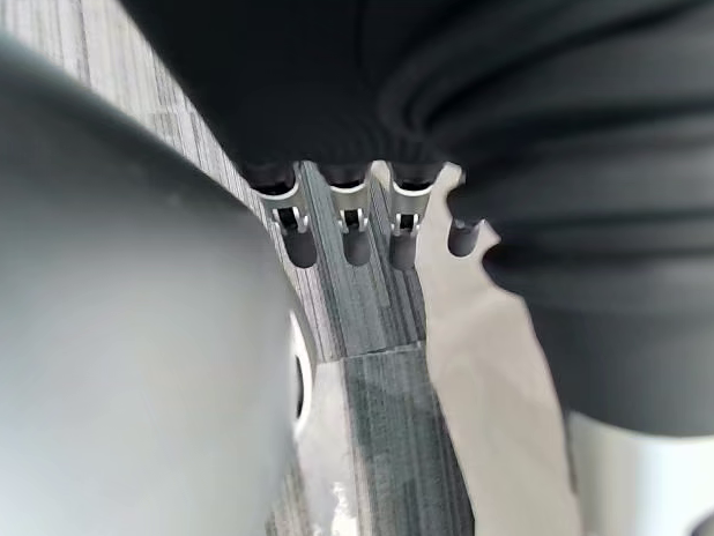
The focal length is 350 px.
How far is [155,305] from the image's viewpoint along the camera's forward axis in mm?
102

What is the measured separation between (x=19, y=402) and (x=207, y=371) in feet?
0.157

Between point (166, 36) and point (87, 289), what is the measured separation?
0.064 meters

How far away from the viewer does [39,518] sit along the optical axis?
72 mm

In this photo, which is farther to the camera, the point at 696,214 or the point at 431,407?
the point at 431,407

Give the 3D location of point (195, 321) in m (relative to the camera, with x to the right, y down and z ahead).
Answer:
(-0.052, 0.017, 0.114)

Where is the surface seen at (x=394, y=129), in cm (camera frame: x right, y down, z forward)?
(0.8, -3.0, 7.6)

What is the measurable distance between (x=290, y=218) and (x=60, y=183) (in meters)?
0.069

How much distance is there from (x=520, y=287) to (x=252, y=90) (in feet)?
0.214

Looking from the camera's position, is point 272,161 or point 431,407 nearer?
point 272,161

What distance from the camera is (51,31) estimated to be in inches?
23.34

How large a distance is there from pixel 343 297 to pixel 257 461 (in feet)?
1.495

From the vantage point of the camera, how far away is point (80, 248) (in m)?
0.092

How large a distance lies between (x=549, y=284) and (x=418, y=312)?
1.819 ft

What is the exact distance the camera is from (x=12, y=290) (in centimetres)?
7.8

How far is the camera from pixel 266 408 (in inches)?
5.88

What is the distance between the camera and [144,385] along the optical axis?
0.096 m

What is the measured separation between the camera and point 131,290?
9.8 centimetres

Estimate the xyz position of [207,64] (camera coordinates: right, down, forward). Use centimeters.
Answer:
(-2.8, -3.8, 6.8)

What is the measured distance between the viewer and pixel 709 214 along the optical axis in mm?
47

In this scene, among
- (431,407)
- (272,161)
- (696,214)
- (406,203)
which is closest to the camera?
(696,214)

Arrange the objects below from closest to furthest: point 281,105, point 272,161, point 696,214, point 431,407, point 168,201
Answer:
1. point 696,214
2. point 281,105
3. point 272,161
4. point 168,201
5. point 431,407

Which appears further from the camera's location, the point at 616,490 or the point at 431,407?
the point at 431,407
